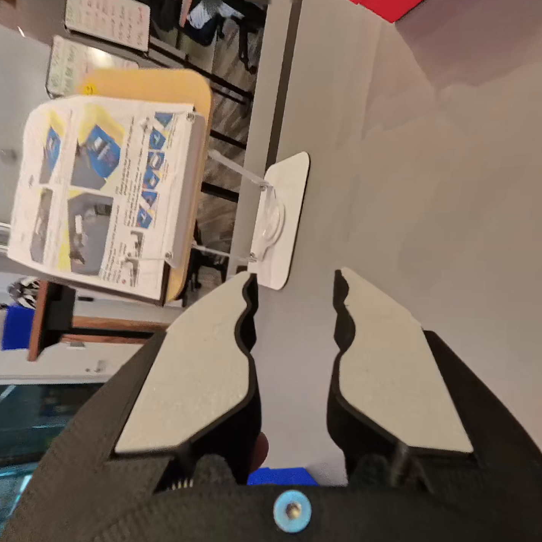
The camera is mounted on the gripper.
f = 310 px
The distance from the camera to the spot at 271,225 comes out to 55.2 centimetres.
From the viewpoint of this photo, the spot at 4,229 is 373.0 centimetres away.
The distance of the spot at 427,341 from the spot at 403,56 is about 38.2 centimetres.
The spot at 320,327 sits 39.4 centimetres from the camera.
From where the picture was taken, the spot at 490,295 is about 21.6 centimetres away.
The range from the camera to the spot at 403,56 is 34.9 centimetres.
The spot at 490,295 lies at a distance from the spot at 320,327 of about 21.2 centimetres.
